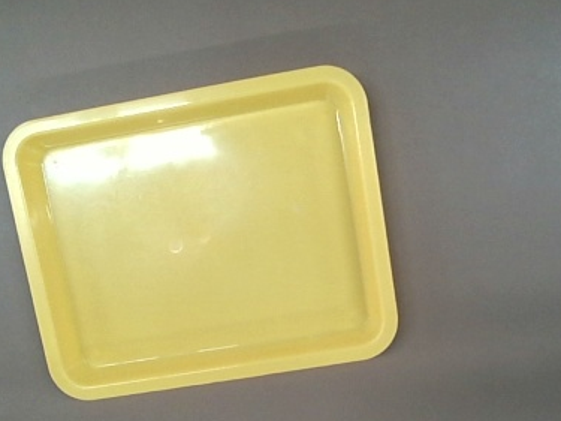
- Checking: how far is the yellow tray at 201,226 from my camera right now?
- 55 centimeters
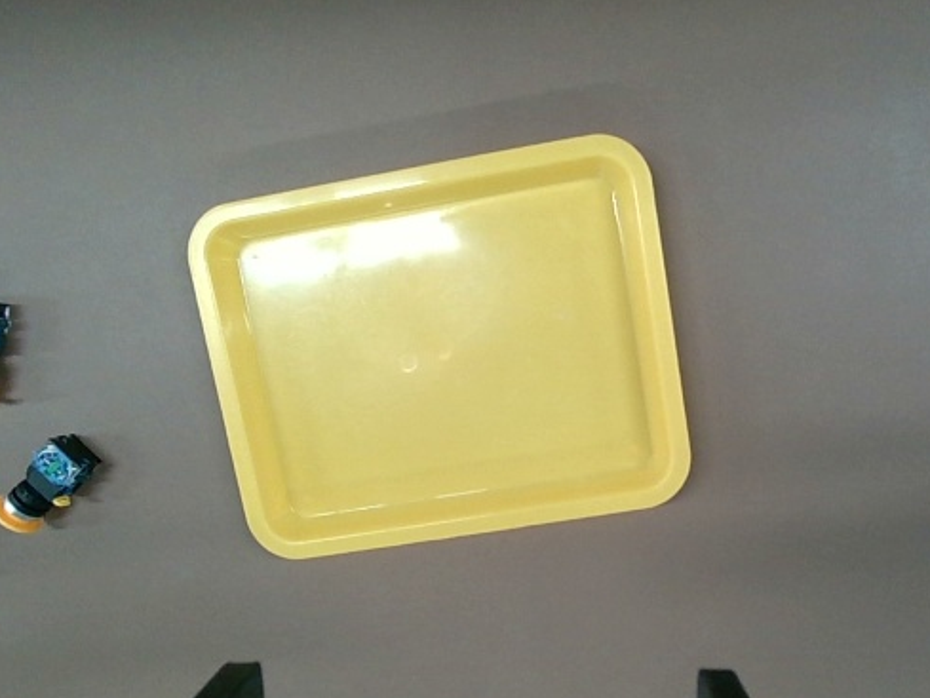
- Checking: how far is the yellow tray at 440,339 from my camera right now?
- 55 centimeters
